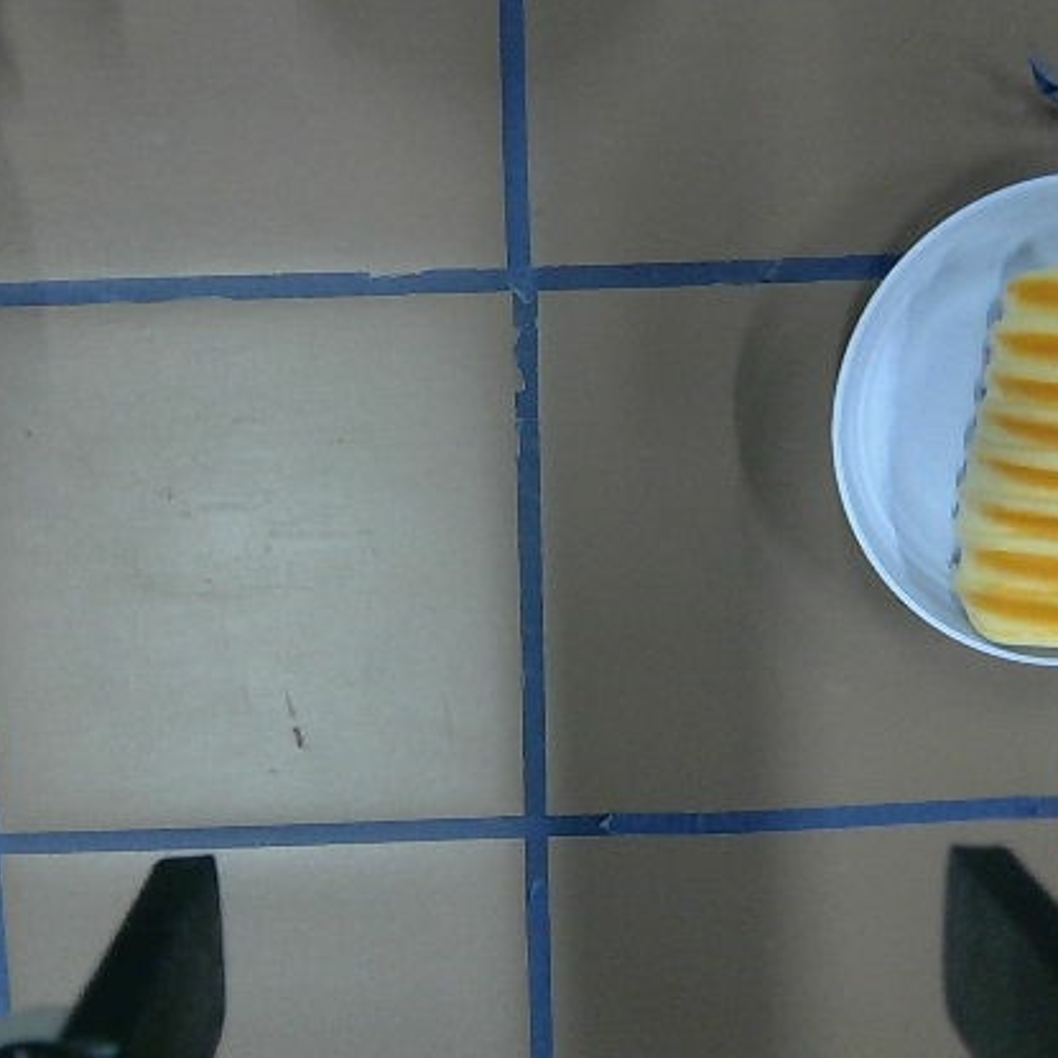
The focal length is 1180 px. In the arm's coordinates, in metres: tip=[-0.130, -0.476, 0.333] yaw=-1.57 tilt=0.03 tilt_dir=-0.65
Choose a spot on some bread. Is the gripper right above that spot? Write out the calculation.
Bread: at (1046, 490)
Where the gripper would land: (504, 514)
Gap right in the image: about 0.209 m
Gap up in the image: about 0.010 m
Image right, in the arm's axes = (cos(yaw), sin(yaw)) = (cos(-1.57), sin(-1.57)) = (0.001, -1.000)
Image up, in the arm's axes = (-sin(yaw), cos(yaw)) = (1.000, 0.001)
Move = gap right * image right + gap up * image up = 0.209 * (0.001, -1.000) + 0.010 * (1.000, 0.001) = (0.010, -0.209) m
Target = tip + move = (-0.130, -0.476) + (0.010, -0.209) = (-0.120, -0.685) m
Distance to move = sqrt(0.010^2 + (-0.209)^2) = 0.209 m
Lined up (within 0.02 m)? 0.209 >= 0.02, so no
